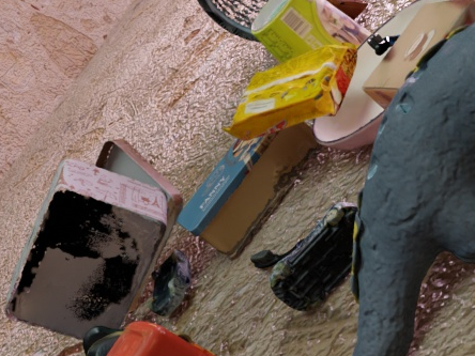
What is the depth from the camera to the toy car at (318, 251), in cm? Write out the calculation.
Opposite edges: (272, 291), (356, 208)
Actual size parallel to the image plane ≈ 9.7 cm
Size in pixels = √((356 − 272)² + (291 − 208)²) = 118 px
Focal length ≈ 980 px
Distance = focal length × actual size / size in pixels = 980 × 9.7 / 118 = 80.6 cm
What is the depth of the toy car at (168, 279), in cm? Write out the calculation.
Opposite edges: (173, 251), (170, 317)
Actual size parallel to the image plane ≈ 7.2 cm
Size in pixels = √((173 − 170)² + (317 − 251)²) = 66 px
Distance = focal length × actual size / size in pixels = 980 × 7.2 / 66 = 106.9 cm
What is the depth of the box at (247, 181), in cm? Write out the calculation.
Opposite edges: (304, 123), (212, 246)
Actual size parallel to the image plane ≈ 16.6 cm
Size in pixels = √((304 − 212)² + (246 − 123)²) = 154 px
Distance = focal length × actual size / size in pixels = 980 × 16.6 / 154 = 105.6 cm
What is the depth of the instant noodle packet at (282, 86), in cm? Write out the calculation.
Opposite edges: (225, 131), (355, 47)
Actual size parallel to the image plane ≈ 15.8 cm
Size in pixels = √((355 − 225)² + (131 − 47)²) = 155 px
Distance = focal length × actual size / size in pixels = 980 × 15.8 / 155 = 99.9 cm
